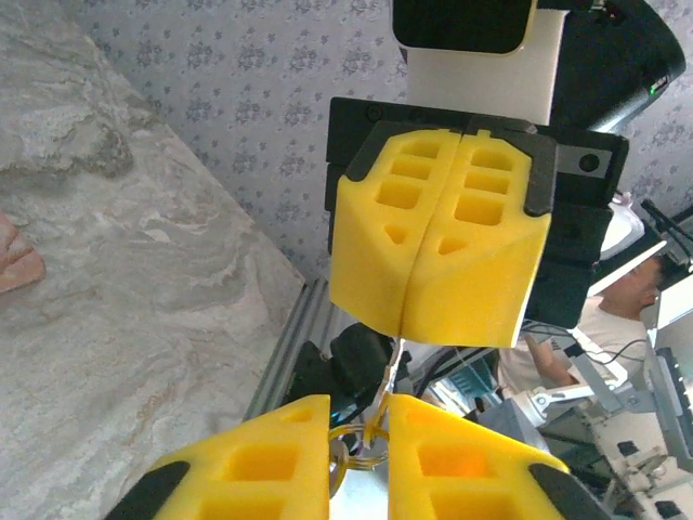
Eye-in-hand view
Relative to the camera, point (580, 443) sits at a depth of 3.542 meters.
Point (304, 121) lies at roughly 0.723 meters from the camera.
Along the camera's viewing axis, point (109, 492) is 0.295 meters out.
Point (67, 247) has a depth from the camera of 0.386 meters.
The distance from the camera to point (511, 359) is 1.565 meters.
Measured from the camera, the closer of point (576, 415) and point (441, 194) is point (441, 194).
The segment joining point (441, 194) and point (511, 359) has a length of 1.616 meters.
